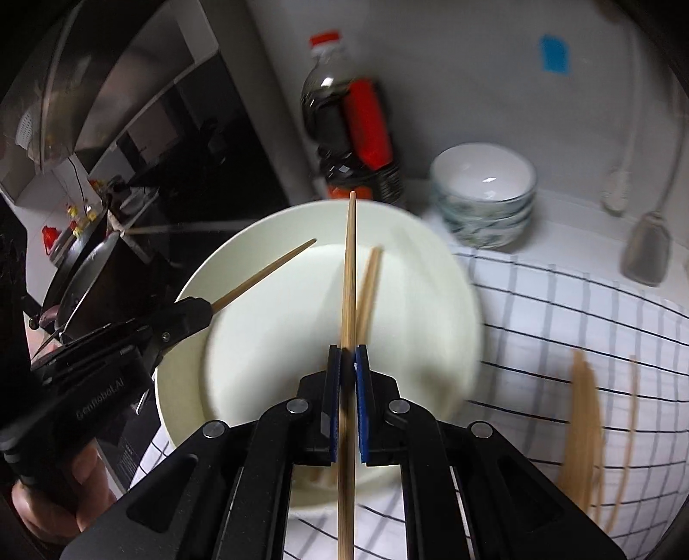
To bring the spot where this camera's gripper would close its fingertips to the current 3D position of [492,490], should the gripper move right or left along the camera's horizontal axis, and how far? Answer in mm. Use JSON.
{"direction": "right", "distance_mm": 34}

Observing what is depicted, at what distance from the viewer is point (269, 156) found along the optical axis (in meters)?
0.305

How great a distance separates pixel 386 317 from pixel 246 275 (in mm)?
179

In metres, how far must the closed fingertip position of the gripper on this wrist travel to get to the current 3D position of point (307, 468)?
0.111

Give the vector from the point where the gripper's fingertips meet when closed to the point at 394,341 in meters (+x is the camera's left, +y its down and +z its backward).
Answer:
(-0.040, 0.004, -0.092)

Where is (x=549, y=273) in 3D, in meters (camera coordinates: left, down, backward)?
(-0.214, -0.021, -0.218)

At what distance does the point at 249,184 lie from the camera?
1.165ft

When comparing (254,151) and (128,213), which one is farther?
(128,213)

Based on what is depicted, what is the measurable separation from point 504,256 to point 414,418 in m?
0.244

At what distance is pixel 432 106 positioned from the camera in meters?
0.248

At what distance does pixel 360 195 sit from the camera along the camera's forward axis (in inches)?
10.65

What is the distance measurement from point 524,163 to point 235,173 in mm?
382

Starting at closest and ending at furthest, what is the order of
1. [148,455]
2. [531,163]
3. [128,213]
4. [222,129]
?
[148,455]
[531,163]
[222,129]
[128,213]

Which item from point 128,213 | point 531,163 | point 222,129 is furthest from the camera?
point 128,213

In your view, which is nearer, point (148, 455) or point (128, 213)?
point (148, 455)

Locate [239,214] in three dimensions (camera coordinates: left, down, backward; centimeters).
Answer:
(18.7, -13.9, -42.3)

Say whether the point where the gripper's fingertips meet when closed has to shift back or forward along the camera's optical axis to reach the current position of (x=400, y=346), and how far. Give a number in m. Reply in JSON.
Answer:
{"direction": "forward", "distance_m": 0.088}

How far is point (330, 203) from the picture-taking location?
10.55 inches

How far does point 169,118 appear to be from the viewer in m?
0.274

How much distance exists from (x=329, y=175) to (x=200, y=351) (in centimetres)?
24.6

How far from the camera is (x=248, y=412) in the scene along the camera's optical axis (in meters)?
0.212

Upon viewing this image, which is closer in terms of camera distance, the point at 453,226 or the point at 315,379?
the point at 315,379

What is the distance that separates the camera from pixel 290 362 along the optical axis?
0.764 ft

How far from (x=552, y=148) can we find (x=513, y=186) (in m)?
0.112

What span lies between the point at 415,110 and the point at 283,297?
0.906 feet

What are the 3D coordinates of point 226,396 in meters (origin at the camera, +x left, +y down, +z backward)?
(0.117, 0.100, -0.226)

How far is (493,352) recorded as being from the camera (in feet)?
0.698
